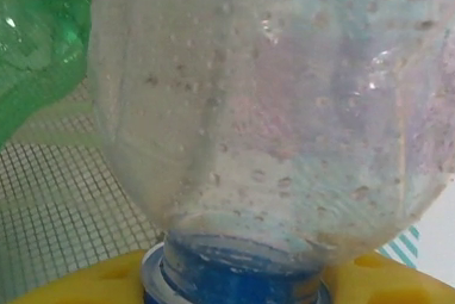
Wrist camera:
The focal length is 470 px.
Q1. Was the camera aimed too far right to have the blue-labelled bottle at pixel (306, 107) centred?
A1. No.

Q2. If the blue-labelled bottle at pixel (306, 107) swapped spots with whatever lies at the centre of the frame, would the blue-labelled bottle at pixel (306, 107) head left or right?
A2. Left.

